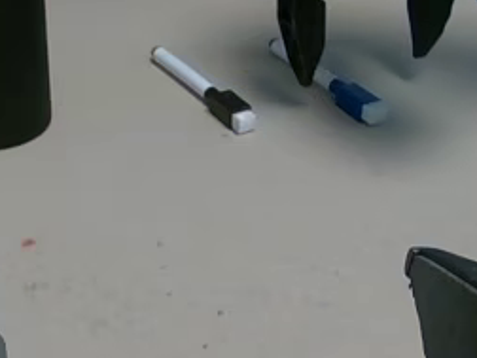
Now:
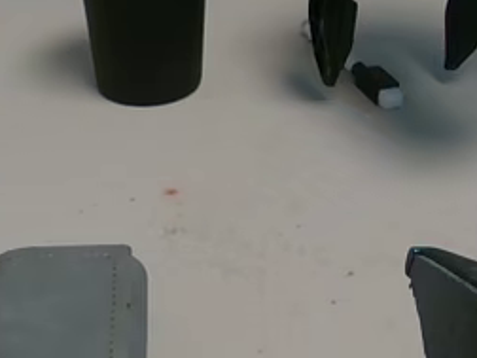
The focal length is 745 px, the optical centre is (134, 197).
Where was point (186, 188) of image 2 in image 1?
[44, 236]
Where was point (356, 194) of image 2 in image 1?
[220, 225]
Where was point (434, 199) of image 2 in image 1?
[296, 223]
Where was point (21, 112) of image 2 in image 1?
out of view
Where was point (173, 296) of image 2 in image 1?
out of view
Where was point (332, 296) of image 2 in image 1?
[204, 339]
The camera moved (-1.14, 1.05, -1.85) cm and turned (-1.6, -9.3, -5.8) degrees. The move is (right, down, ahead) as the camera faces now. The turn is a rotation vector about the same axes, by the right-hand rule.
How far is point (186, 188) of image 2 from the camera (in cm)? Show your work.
In image 1: (44, 236)
Lens distortion: small
With the camera's turn undone = (44, 236) rotated by (1.6, 9.3, 5.8) degrees = (163, 212)
Disparity in y = 212 - 188 = 24 px
Pixels from centre = 212 - 197 = 15 px
Depth = (focal length * move down - pixels from centre * move ahead) / disparity = (745 * 1.05 - 15 * (-1.85)) / 24 = (782.25 - (-27.75)) / 24 = 810 / 24 = 33.8 cm
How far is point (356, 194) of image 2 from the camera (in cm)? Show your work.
In image 1: (220, 225)
Lens distortion: small
With the camera's turn undone = (220, 225) rotated by (1.6, 9.3, 5.8) degrees = (343, 220)
Disparity in y = 220 - 194 = 26 px
Pixels from centre = 220 - 197 = 23 px
Depth = (focal length * move down - pixels from centre * move ahead) / disparity = (745 * 1.05 - 23 * (-1.85)) / 26 = (782.25 - (-42.55)) / 26 = 824.8 / 26 = 31.7 cm
